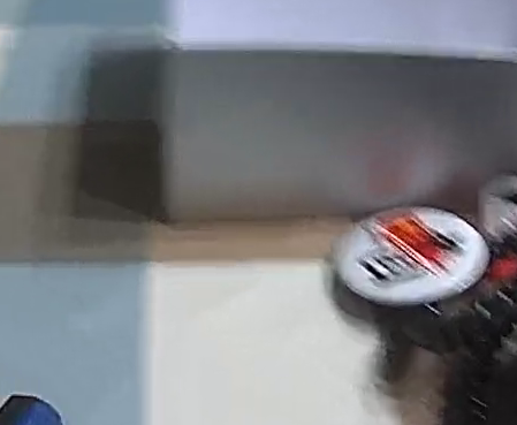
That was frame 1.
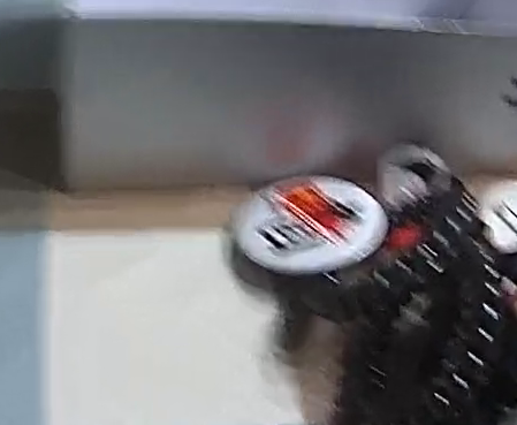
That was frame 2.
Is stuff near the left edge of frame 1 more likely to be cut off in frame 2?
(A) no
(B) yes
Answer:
B
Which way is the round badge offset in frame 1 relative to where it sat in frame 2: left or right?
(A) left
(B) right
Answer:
B
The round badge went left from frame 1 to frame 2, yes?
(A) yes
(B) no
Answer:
A
